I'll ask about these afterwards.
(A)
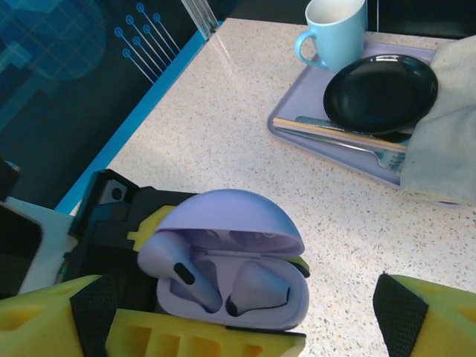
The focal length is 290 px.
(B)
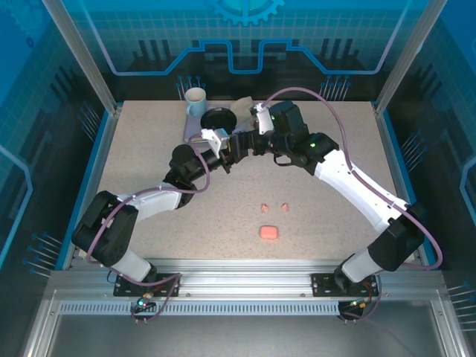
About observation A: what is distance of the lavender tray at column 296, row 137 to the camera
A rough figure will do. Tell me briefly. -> The depth is 46 cm.
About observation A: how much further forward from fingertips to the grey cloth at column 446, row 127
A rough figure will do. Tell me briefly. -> Looks like 26 cm.
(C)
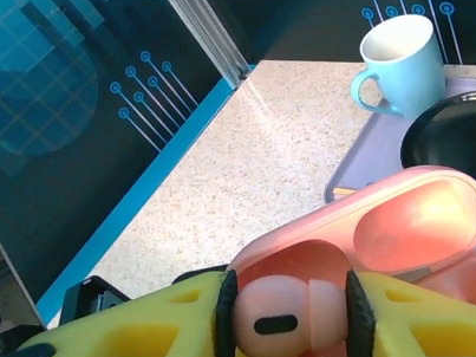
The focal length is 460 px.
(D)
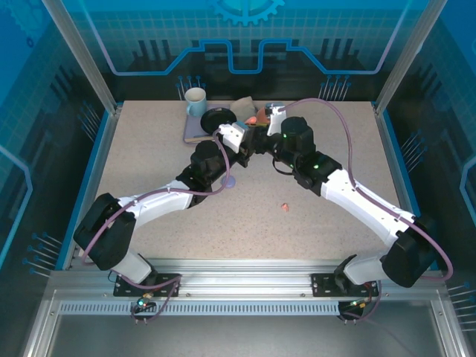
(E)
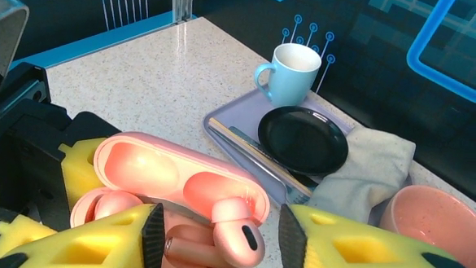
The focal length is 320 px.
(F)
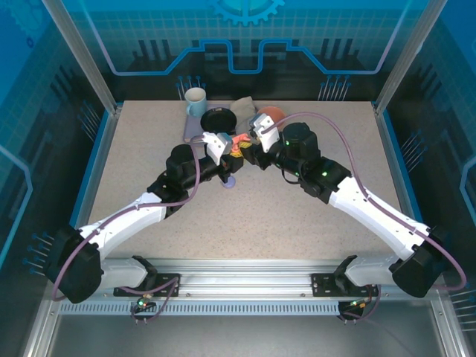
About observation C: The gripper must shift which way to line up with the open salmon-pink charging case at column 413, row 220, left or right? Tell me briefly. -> Going by the photo, right.
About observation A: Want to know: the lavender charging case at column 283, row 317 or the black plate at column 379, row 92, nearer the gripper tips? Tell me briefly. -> That's the lavender charging case.
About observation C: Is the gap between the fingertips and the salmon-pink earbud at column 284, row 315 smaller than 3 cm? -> Yes.
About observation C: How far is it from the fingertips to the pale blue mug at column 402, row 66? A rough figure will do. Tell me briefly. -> I'd put it at 43 cm.
